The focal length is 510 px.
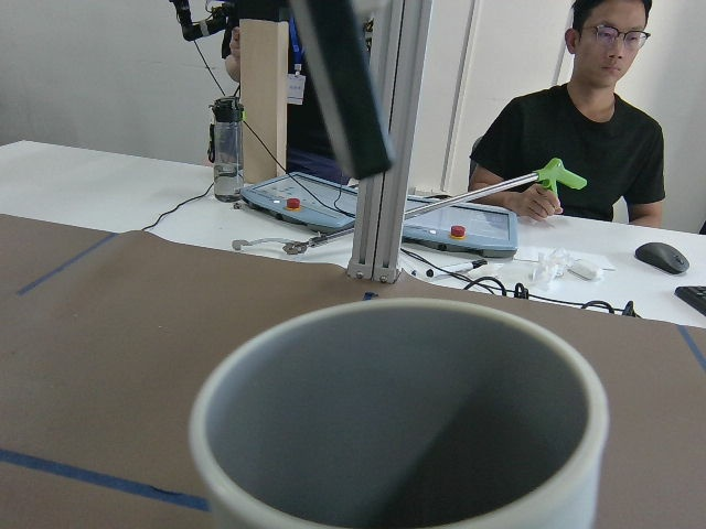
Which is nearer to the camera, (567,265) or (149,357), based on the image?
(149,357)

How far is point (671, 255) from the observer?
106.5 centimetres

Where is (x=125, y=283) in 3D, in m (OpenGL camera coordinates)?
(-0.288, -0.027, -0.642)

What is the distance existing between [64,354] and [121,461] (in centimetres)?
16.7

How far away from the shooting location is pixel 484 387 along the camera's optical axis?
13.8 centimetres

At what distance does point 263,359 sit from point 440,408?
5.4 centimetres

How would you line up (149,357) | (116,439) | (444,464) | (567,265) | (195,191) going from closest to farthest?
(444,464)
(116,439)
(149,357)
(567,265)
(195,191)

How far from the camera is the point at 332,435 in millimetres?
145

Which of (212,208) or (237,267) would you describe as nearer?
(237,267)

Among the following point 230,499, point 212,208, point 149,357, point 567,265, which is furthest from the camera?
point 212,208

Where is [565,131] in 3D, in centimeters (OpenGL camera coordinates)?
(58.4, 36.3, -141.3)

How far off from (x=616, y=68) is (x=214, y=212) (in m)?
1.065

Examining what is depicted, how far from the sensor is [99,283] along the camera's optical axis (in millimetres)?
637

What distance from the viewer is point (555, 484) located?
0.089m

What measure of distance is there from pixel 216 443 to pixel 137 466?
33.8cm

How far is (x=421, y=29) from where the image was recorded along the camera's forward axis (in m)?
0.545

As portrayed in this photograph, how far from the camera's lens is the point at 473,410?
142 millimetres

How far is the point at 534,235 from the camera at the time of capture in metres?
1.168

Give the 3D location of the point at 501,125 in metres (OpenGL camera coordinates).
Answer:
(0.423, 0.397, -1.471)

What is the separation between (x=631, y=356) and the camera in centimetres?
58.9

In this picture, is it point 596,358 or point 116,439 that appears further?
point 596,358

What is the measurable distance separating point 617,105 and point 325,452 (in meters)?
1.556

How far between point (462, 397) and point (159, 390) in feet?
1.318
